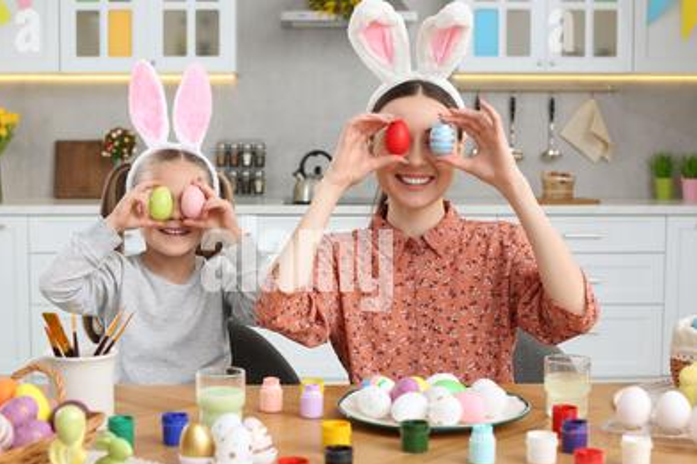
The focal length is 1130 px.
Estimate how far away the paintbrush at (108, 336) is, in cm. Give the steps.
Edges: (122, 313), (94, 354)
Physical span parallel to the image plane ≈ 7.2 cm
Span in pixels = √((122 - 94)² + (354 - 313)²) = 50 px
Depth = focal length × physical span / span in pixels = 1130 × 7.2 / 50 = 162.7 cm
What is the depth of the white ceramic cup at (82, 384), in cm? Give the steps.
Edges: (39, 361), (116, 360)
Physical span parallel to the image plane ≈ 10.8 cm
Span in pixels = √((116 - 39)² + (361 - 360)²) = 77 px
Depth = focal length × physical span / span in pixels = 1130 × 10.8 / 77 = 158.5 cm
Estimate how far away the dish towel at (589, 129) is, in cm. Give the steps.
Edges: (567, 121), (610, 157)
Physical span parallel to the image plane ≈ 25.1 cm
Span in pixels = √((610 - 567)² + (157 - 121)²) = 56 px
Depth = focal length × physical span / span in pixels = 1130 × 25.1 / 56 = 506.5 cm
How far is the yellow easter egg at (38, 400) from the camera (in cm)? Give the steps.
Edges: (18, 384), (50, 415)
Physical span parallel to the image plane ≈ 4.9 cm
Span in pixels = √((50 - 18)² + (415 - 384)²) = 45 px
Depth = focal length × physical span / span in pixels = 1130 × 4.9 / 45 = 123.0 cm
